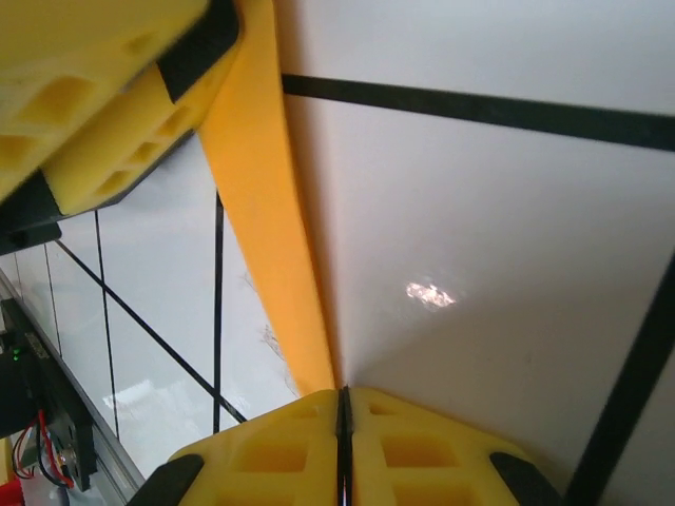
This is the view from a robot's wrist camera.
Would the surface at [427, 369] be more than 200 mm from the camera in this shot? Write 1 for yes and 0 for no.
Answer: 0
Could you estimate how far the surface at [206, 127] is from the camera (millimetres)? Roughly is fine.
Answer: 106
Order the surface at [45, 458] and the surface at [506, 260] by distance to the camera: which is closest?
Answer: surface at [506, 260]
Give the depth of the surface at [250, 221] relative to the camera. I need it in millimetres. Roughly is fine.
Answer: 104
Give the depth of the surface at [225, 57] relative to the camera. I need it in millimetres. Roughly is fine.
Answer: 87
Find the distance between the surface at [273, 265] and the camera. I need it in millimetres. Roughly is fine.
Answer: 101
Find the distance between the surface at [45, 458] and the surface at [273, 265]. I need it in millimetres. Roughly is fine.
Answer: 357
